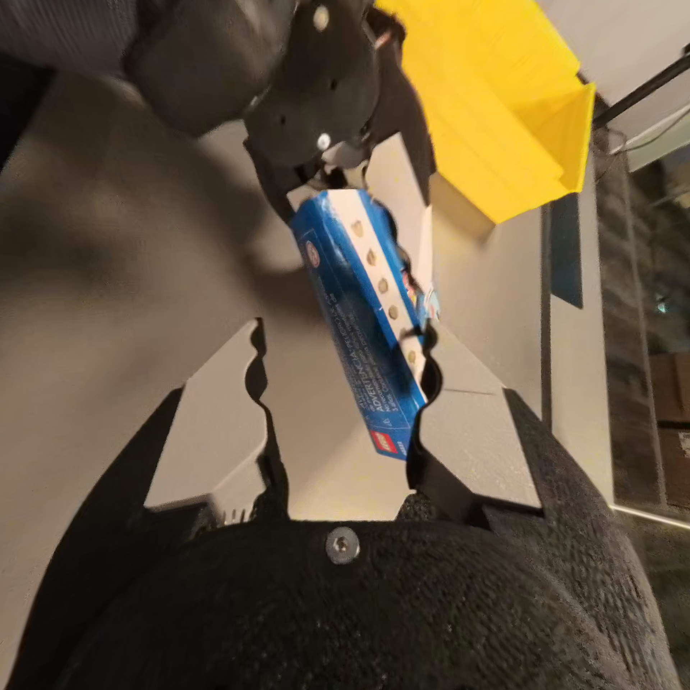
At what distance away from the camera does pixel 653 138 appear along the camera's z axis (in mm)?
2470

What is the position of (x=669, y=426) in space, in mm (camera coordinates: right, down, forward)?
(2215, 558, 1977)

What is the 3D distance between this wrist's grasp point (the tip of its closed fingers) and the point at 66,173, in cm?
23.1

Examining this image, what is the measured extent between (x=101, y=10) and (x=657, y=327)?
343.8 centimetres

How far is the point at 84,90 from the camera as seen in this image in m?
0.22

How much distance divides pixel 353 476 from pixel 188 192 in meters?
0.28

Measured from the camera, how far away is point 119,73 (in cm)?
19.6

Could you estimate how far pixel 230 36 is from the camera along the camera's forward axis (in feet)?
0.23

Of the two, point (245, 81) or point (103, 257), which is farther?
point (103, 257)

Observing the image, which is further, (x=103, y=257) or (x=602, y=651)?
(x=103, y=257)

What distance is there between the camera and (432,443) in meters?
0.07

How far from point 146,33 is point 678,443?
9.855 ft

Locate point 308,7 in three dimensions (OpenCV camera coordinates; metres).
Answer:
(-0.015, -0.138, 0.118)

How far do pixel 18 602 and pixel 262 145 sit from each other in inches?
11.35

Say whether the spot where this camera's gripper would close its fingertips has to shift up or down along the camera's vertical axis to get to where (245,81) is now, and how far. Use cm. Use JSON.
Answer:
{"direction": "up", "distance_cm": 5.6}

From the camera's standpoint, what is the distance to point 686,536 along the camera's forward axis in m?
1.98

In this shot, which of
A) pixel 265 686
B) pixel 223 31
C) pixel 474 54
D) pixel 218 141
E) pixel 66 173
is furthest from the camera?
pixel 474 54

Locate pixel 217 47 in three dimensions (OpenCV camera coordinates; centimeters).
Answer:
(-3.1, -7.2, 7.0)

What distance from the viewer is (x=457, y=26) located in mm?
387

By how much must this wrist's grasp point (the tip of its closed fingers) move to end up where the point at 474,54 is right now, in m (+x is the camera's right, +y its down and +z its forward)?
(0.182, -0.394, 0.253)

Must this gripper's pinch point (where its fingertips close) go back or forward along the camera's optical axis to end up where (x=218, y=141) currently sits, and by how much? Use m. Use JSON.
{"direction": "forward", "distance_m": 0.105}

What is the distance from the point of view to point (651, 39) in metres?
2.11

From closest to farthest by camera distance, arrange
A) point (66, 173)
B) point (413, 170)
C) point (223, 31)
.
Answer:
point (223, 31) → point (413, 170) → point (66, 173)

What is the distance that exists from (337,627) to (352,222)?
0.14 metres

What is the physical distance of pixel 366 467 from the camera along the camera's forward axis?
0.888 feet

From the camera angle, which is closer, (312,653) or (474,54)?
(312,653)

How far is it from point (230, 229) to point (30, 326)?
15.0cm
